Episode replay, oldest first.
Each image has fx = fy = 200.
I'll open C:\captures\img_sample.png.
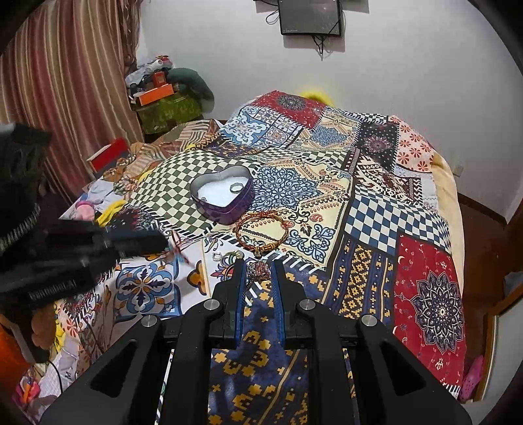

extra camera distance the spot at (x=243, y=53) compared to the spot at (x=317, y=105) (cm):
49.8
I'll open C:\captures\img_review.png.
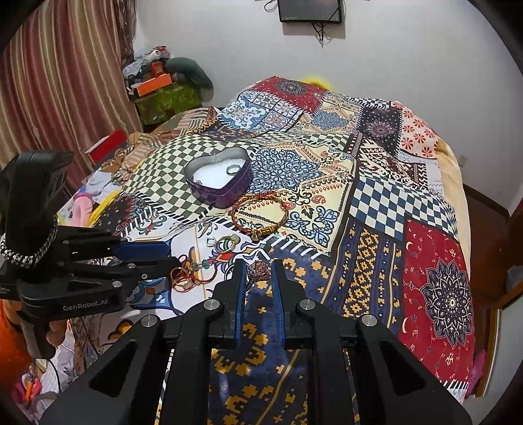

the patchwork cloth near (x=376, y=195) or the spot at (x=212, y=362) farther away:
patchwork cloth near (x=376, y=195)
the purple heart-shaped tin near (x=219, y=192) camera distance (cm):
25.1
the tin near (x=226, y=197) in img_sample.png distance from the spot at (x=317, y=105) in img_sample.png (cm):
59.7
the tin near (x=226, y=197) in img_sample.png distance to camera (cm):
29.9
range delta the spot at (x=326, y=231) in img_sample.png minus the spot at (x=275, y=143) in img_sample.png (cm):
-30.1
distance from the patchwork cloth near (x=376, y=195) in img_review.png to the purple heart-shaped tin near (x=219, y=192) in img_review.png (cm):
20.9
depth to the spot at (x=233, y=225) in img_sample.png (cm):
28.2
